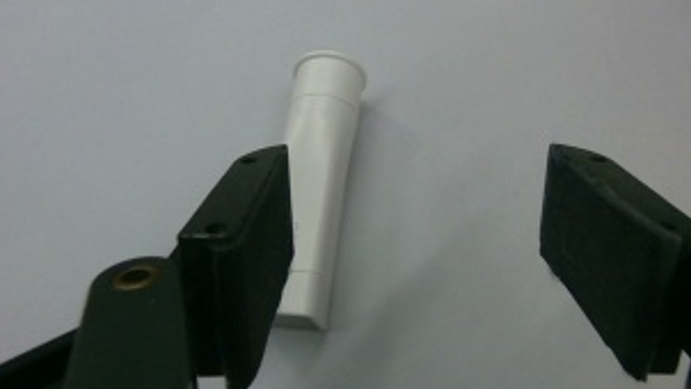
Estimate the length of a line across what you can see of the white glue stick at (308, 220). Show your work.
Real size ≈ 8.9 cm
Edges: (293, 326), (333, 54)
Apparent size = √((333 − 293)² + (326 − 54)²) = 275 px
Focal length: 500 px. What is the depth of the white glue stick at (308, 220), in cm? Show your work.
Depth = focal length × real size / apparent size = 500 × 8.9 / 275 = 16.2 cm
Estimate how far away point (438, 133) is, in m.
0.181
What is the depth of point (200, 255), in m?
0.068
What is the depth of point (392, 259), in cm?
15.5
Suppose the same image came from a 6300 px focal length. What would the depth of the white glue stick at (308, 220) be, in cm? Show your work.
Depth = focal length × real size / apparent size = 6300 × 8.9 / 275 = 203.9 cm
